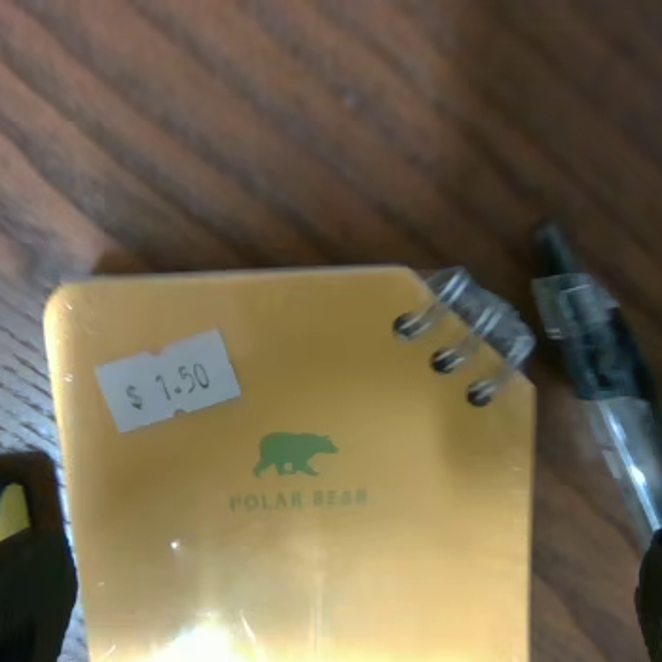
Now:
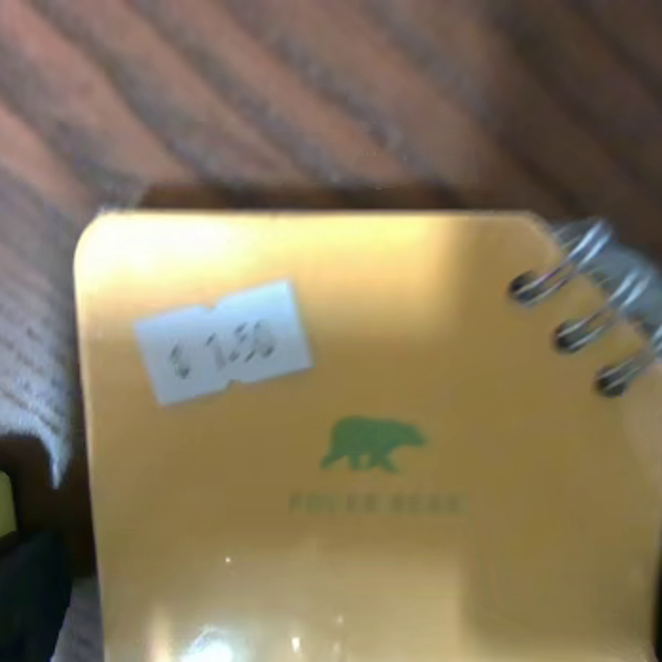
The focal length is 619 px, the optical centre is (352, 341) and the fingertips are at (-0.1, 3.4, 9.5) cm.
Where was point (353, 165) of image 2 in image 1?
[230, 212]
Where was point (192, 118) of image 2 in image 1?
[95, 181]
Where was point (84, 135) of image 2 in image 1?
[6, 200]
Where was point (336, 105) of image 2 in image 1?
[213, 166]
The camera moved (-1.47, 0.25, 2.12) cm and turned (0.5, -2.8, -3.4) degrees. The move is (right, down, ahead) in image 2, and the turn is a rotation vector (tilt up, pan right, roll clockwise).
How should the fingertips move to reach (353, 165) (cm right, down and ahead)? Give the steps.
Same point in image 1: (230, 212)
Lens distortion: small
Without the rotation = (230, 212) rotated by (-0.5, 2.8, 3.4) degrees = (269, 213)
Parallax in x = 269 - 353 = -84 px
Pixels from centre = 269 - 352 = -83 px
Depth = (focal length * move right - pixels from centre * move ahead) / parallax = (619 * (-1.47) - (-83) * 2.12) / (-84) = (-909.93 - (-175.96)) / (-84) = -733.97 / (-84) = 8.7 cm
Right of the camera = (x - centre x) * depth / focal length = (353 - 352) * 8.7 / 619 = 0.0 cm
Down from the camera = (y - centre y) * depth / focal length = (165 - 341) * 8.7 / 619 = -2.5 cm
From the fingertips = (right, down, depth) - fingertips = (0.0, -2.5, 8.7) - (-0.1, 3.4, 9.5) = (0.1, -5.9, -0.8) cm
Between the fingers? no
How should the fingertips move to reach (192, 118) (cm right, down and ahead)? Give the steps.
Same point in image 1: (95, 181)
Lens distortion: small
Without the rotation = (95, 181) rotated by (-0.5, 2.8, 3.4) degrees = (140, 176)
Parallax in y = 176 - 118 = 58 px
Pixels from centre = 176 - 341 = -165 px
Depth = (focal length * move down - pixels from centre * move ahead) / parallax = (619 * 0.25 - (-165) * 2.12) / 58 = (154.75 - (-349.8)) / 58 = 504.55 / 58 = 8.7 cm
Right of the camera = (x - centre x) * depth / focal length = (192 - 352) * 8.7 / 619 = -2.2 cm
Down from the camera = (y - centre y) * depth / focal length = (118 - 341) * 8.7 / 619 = -3.1 cm
From the fingertips = (right, down, depth) - fingertips = (-2.2, -3.1, 8.7) - (-0.1, 3.4, 9.5) = (-2.1, -6.5, -0.8) cm
Between the fingers? no
